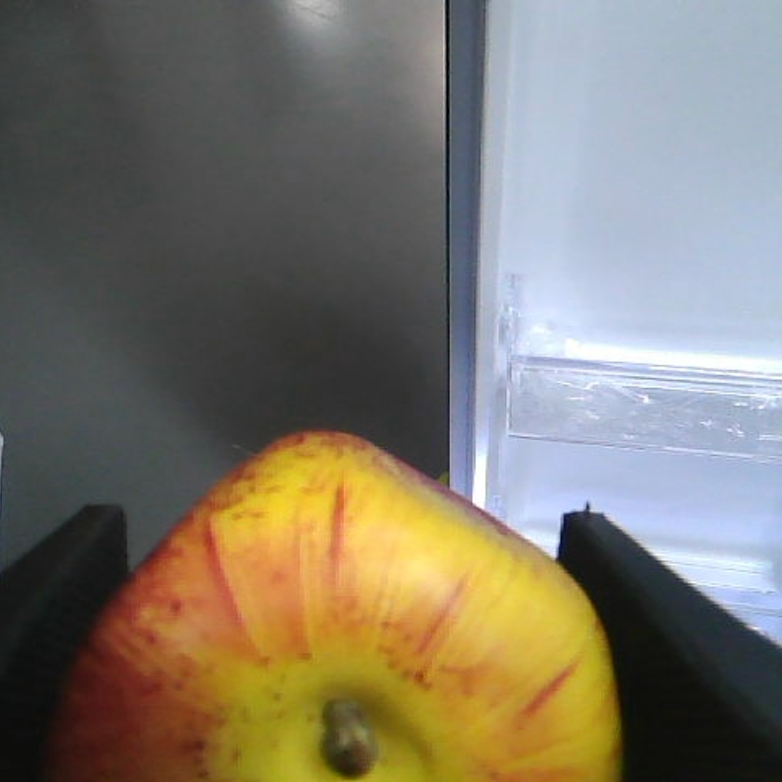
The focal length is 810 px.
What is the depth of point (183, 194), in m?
2.065
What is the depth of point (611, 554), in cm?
10.5
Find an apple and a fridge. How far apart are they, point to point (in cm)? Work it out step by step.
Apple: pixel (336, 623), depth ≈ 8.3 cm
Fridge: pixel (658, 170), depth ≈ 48.2 cm
Difference in the image plane ≈ 23.4 cm
Depth difference = 48.2 − 8.3 = 39.9 cm
Total distance = √(difference in the image plane² + depth difference²) = √(23.4² + 39.9²) = 46.3 cm
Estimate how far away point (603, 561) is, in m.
0.103
